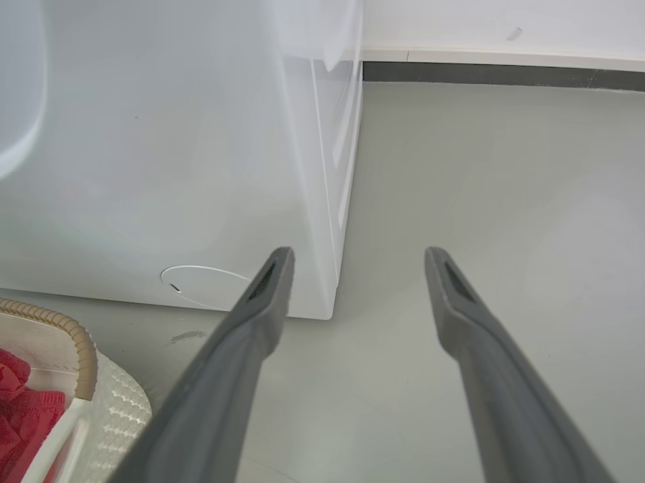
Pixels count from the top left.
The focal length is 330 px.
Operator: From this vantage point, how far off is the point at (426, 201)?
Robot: I'd say 528 millimeters.
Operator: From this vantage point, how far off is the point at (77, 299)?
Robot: I'd say 473 millimeters.
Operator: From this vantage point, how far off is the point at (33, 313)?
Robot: I'd say 292 millimeters.
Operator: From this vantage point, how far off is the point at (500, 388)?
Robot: I'd say 64 millimeters.
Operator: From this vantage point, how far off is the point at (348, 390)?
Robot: I'd say 372 millimeters.
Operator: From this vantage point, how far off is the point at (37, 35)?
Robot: I'd say 156 millimeters.
